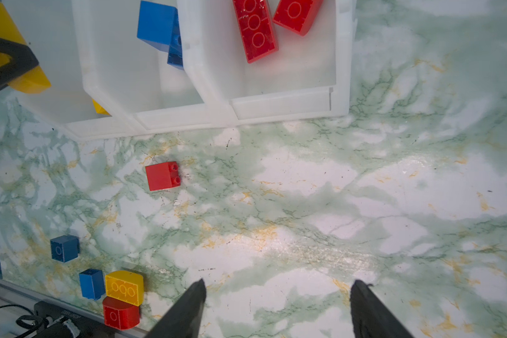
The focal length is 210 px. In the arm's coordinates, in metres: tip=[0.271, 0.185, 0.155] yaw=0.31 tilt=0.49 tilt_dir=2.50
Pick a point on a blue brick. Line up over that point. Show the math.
Blue brick: at (92, 276)
Going straight down, the gripper lands at: (310, 212)
Error right in the image ~ -0.337 m
Error up in the image ~ -0.117 m
Image right, in the arm's axes = (cos(yaw), sin(yaw)) = (cos(0.31), sin(0.31)) = (0.952, 0.305)
Image up, in the arm's axes = (-sin(yaw), cos(yaw)) = (-0.305, 0.952)
Move = error right * image right + error up * image up = -0.337 * (0.952, 0.305) + (-0.117) * (-0.305, 0.952) = (-0.285, -0.214) m
Target = tip + move = (0.271, 0.185) + (-0.285, -0.214) = (-0.014, -0.029) m
Length of the move = sqrt((-0.285)**2 + (-0.214)**2) = 0.356 m
Lined up to begin with (within 0.02 m)? 0.356 >= 0.02, so no
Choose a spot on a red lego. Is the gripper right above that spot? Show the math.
Red lego: at (260, 43)
Going straight down, the gripper lands at: (310, 212)
Error right in the image ~ -0.047 m
Error up in the image ~ 0.160 m
Image right, in the arm's axes = (cos(yaw), sin(yaw)) = (cos(0.31), sin(0.31)) = (0.952, 0.305)
Image up, in the arm's axes = (-sin(yaw), cos(yaw)) = (-0.305, 0.952)
Move = error right * image right + error up * image up = -0.047 * (0.952, 0.305) + 0.160 * (-0.305, 0.952) = (-0.094, 0.138) m
Target = tip + move = (0.271, 0.185) + (-0.094, 0.138) = (0.177, 0.323) m
Length of the move = sqrt((-0.094)**2 + 0.138**2) = 0.167 m
Lined up (within 0.02 m)? 0.167 >= 0.02, so no
